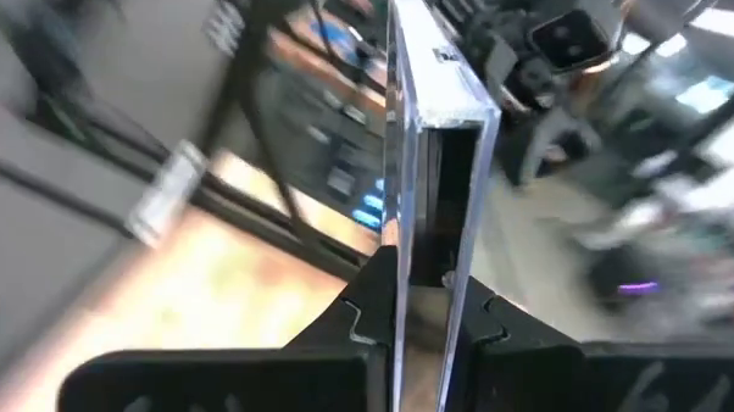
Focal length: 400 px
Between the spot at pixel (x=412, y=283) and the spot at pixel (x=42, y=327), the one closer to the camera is the spot at pixel (x=412, y=283).
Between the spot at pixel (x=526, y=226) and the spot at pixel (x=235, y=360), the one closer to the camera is the spot at pixel (x=235, y=360).
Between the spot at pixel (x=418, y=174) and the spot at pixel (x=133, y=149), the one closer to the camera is the spot at pixel (x=418, y=174).
